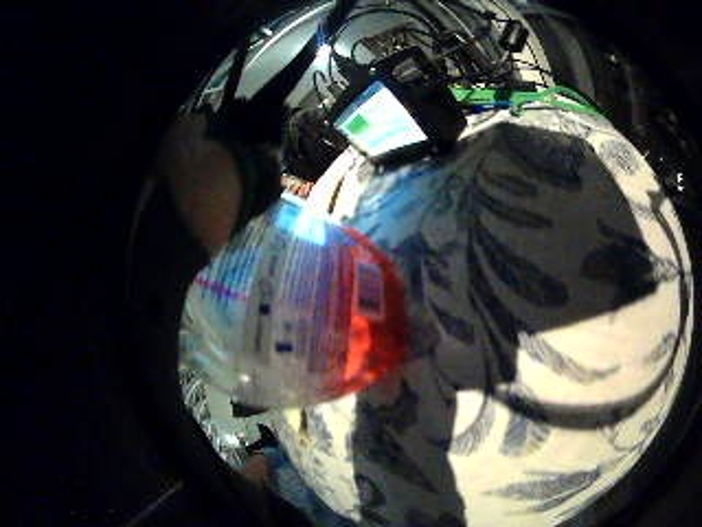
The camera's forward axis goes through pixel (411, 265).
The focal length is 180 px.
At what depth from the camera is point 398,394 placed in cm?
9.3

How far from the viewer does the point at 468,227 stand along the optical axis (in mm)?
109

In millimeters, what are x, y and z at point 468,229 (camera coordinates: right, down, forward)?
(36, -23, 108)

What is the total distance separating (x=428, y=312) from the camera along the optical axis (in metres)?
0.103

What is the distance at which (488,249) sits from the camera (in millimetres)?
95

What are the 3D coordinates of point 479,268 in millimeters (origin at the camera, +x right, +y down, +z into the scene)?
(37, 2, 94)

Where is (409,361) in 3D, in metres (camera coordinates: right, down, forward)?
(-0.001, 0.057, 0.099)

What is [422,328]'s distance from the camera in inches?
4.03

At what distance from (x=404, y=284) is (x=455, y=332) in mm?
49

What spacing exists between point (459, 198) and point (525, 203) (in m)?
0.048

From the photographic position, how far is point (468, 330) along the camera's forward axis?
0.085 metres

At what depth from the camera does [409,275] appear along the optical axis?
0.406ft

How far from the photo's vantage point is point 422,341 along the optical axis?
9.9 centimetres

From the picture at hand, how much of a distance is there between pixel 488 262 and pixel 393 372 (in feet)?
0.286

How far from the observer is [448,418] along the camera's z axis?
70mm
